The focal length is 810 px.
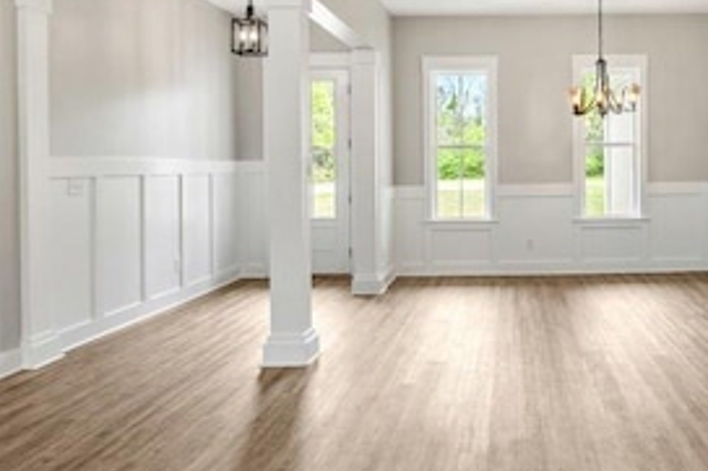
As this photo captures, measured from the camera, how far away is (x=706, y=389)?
4345mm

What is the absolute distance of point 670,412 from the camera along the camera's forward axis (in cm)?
398

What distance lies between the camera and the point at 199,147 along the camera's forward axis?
28.4 ft

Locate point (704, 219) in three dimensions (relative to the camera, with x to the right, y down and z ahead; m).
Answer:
(4.12, -0.17, 9.02)

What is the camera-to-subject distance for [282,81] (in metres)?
5.32

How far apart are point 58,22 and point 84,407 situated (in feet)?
9.15

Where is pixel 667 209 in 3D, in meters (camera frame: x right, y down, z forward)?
(3.69, -0.29, 9.09)

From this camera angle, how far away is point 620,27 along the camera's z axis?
9018mm

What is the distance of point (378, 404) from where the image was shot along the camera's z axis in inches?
176

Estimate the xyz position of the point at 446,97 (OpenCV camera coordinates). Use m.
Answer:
(1.11, -1.63, 9.49)

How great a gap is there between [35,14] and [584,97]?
16.4ft

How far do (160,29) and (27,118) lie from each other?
2366 mm

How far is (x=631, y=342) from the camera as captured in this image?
221 inches

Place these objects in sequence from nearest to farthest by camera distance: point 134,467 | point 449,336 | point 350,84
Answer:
point 134,467
point 449,336
point 350,84

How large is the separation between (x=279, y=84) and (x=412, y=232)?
452 centimetres

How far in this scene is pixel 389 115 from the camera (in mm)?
9288

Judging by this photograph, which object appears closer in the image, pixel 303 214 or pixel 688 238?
pixel 303 214

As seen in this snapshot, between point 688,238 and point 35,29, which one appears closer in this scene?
point 35,29

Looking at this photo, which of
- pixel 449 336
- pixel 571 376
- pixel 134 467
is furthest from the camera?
pixel 449 336

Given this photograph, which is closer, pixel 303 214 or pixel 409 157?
pixel 303 214

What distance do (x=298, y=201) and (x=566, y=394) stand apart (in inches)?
82.1

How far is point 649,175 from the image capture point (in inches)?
358

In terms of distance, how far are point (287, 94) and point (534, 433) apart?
106 inches
